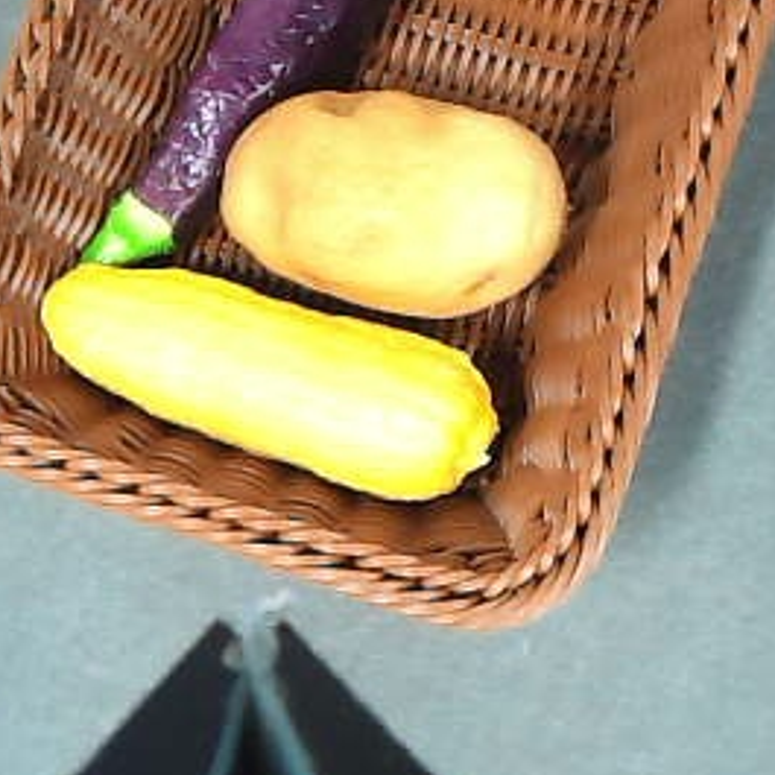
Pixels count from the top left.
Looking at the picture, what's the actual width of the potato @ <396, 200> in inches? Leave out the unit.
2.2
Looking at the picture, what's the actual width of the corn in inches? Leave out the unit.
1.6
distance from camera to the corn in inches? Leave out the unit.
13.7
